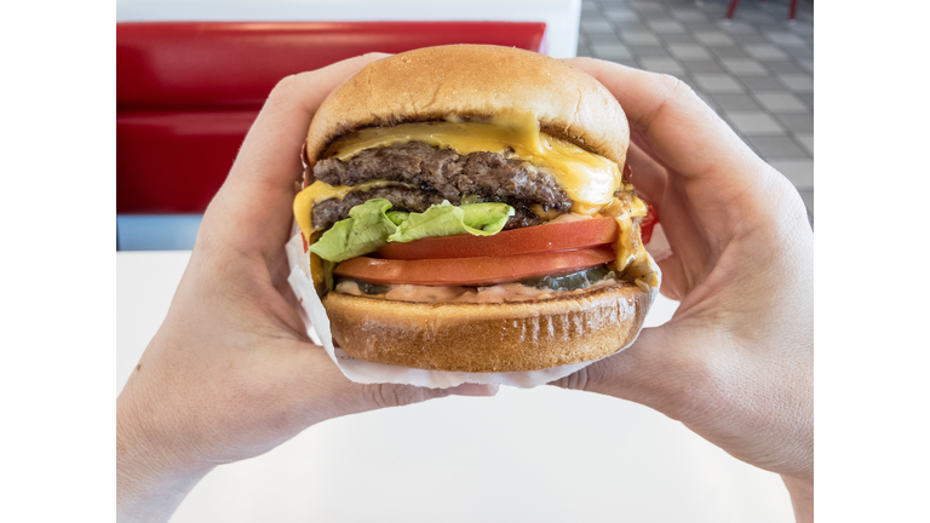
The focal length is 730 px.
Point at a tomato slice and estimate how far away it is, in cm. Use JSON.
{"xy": [474, 266], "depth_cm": 24.2}
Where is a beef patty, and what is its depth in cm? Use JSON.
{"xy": [438, 180], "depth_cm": 24.8}
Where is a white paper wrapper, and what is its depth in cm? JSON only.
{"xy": [399, 373], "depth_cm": 25.1}
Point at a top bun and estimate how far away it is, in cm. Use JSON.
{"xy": [474, 96], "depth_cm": 23.8}
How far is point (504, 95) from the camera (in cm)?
23.7
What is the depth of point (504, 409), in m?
0.318
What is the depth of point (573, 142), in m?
0.255
